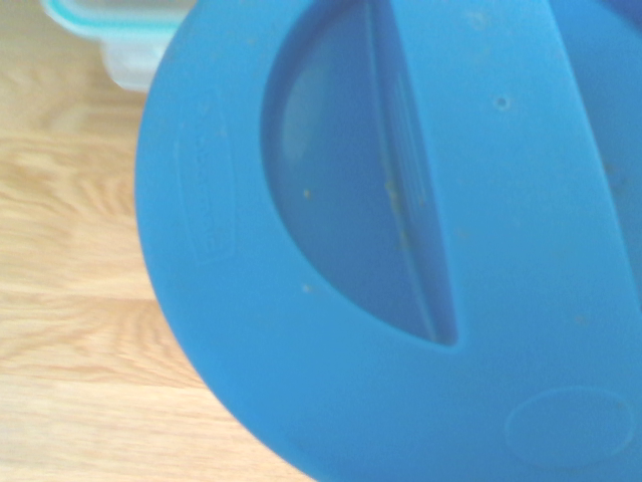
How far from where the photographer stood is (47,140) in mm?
389

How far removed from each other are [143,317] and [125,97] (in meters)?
0.141

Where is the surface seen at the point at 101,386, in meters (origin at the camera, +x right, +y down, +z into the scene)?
(-0.132, 0.090, 0.369)

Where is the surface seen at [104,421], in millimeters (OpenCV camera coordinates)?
(-130, 111, 366)

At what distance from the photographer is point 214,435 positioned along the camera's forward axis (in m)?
0.367

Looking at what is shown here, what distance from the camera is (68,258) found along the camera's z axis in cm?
37.9

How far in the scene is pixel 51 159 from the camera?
38.7cm

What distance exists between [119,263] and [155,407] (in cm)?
9.0

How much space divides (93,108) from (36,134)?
0.127ft

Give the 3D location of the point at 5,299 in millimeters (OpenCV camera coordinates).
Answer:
(-193, 39, 374)

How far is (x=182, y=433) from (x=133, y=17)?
0.780 feet

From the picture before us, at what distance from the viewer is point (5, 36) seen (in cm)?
39.6

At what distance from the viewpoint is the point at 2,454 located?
362 mm

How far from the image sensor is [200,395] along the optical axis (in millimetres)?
370

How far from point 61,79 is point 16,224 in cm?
9.7

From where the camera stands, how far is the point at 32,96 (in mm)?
392

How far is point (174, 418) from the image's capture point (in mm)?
367

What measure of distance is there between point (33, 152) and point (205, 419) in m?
0.199
